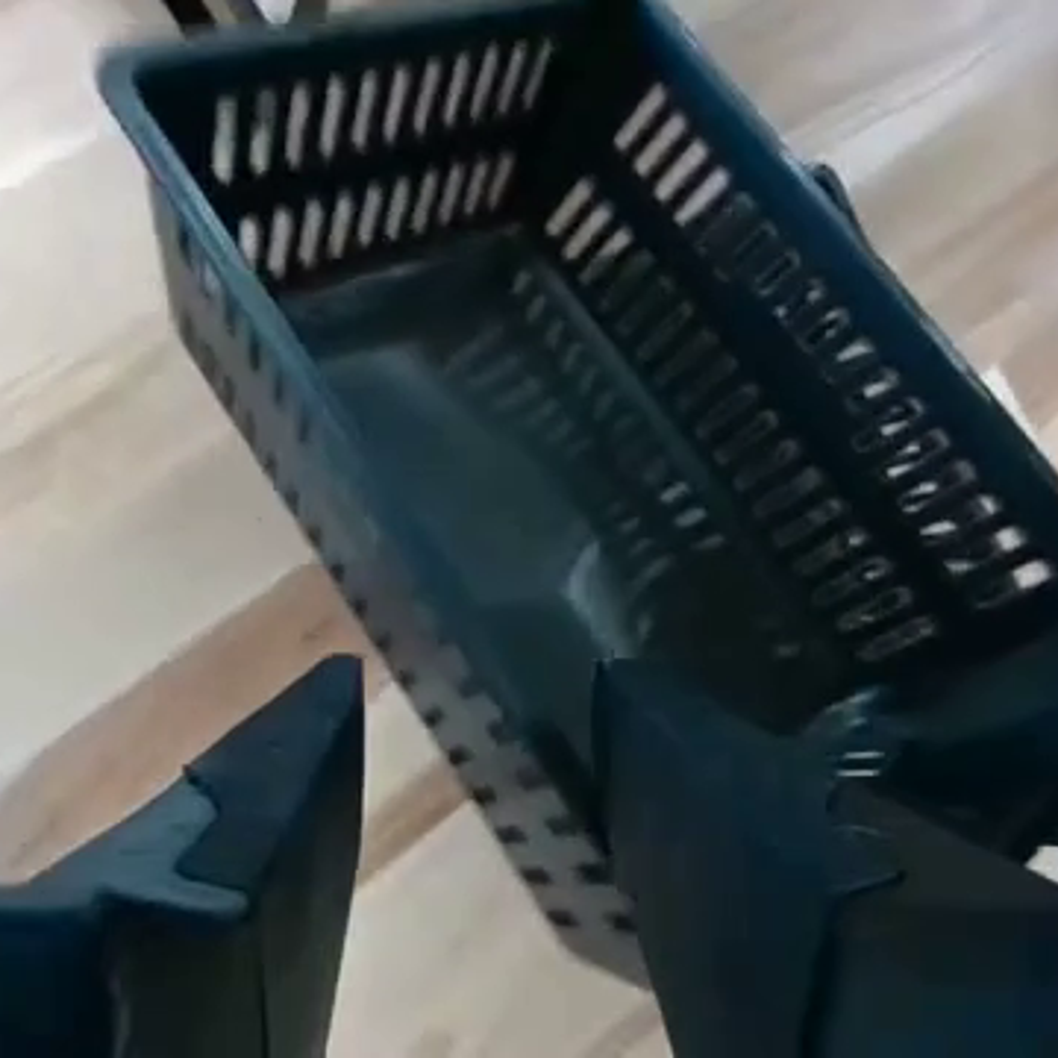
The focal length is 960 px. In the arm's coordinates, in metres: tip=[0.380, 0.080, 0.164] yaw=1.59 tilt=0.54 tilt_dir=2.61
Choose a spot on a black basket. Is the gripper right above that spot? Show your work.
Black basket: pixel (733, 533)
Spot straight below the gripper: (264, 666)
Error right in the image: about 0.099 m
Error up in the image: about 0.033 m
Image right, in the arm's axes = (cos(yaw), sin(yaw)) = (cos(1.59), sin(1.59)) = (-0.019, 1.000)
Image up, in the arm's axes = (-sin(yaw), cos(yaw)) = (-1.000, -0.019)
Move = error right * image right + error up * image up = 0.099 * (-0.019, 1.000) + 0.033 * (-1.000, -0.019) = (-0.035, 0.098) m
New position = tip + move = (0.380, 0.080) + (-0.035, 0.098) = (0.345, 0.178) m
Distance to move = sqrt((-0.035)^2 + 0.098^2) = 0.104 m
Lined up (within 0.02 m)? 0.104 >= 0.02, so no
